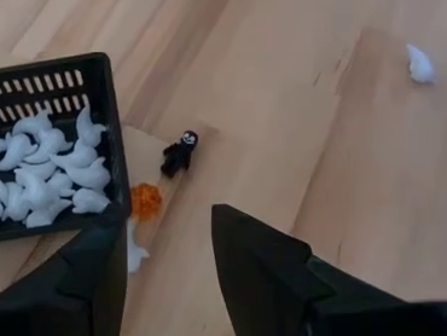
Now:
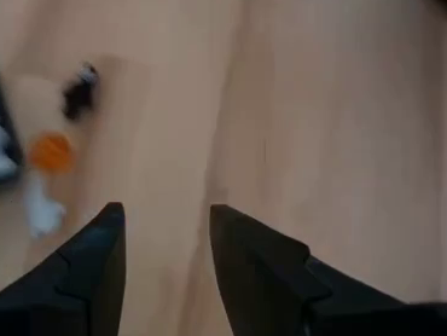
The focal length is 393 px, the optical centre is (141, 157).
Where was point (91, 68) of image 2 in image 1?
[192, 133]
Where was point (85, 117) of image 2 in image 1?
[179, 177]
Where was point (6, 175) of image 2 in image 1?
[100, 211]
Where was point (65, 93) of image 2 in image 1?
[165, 150]
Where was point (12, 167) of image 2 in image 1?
[107, 204]
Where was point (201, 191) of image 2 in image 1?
hidden
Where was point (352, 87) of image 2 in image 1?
[441, 201]
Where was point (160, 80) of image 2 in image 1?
[253, 157]
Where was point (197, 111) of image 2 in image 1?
[283, 193]
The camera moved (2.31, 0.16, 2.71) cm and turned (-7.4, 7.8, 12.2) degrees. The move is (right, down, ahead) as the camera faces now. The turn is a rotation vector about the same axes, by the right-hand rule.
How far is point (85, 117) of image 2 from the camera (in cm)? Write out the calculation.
Same point in image 1: (179, 177)
Lens distortion: small
With the camera's turn undone = (179, 177) rotated by (7.4, -7.8, -12.2) degrees = (124, 124)
Disparity in x = 124 − 85 = 39 px
Pixels from centre = 124 − 141 = -17 px
Depth = (focal length × move right − pixels from centre × move ahead) / disparity = (393 × 2.31 − (-17) × 2.71) / 39 = (907.83 − (-46.07)) / 39 = 953.9 / 39 = 24.5 cm
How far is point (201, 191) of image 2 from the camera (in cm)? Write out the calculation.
Same point in image 1: hidden, so can't triangulate
Depth by eye ≈ 23.2 cm
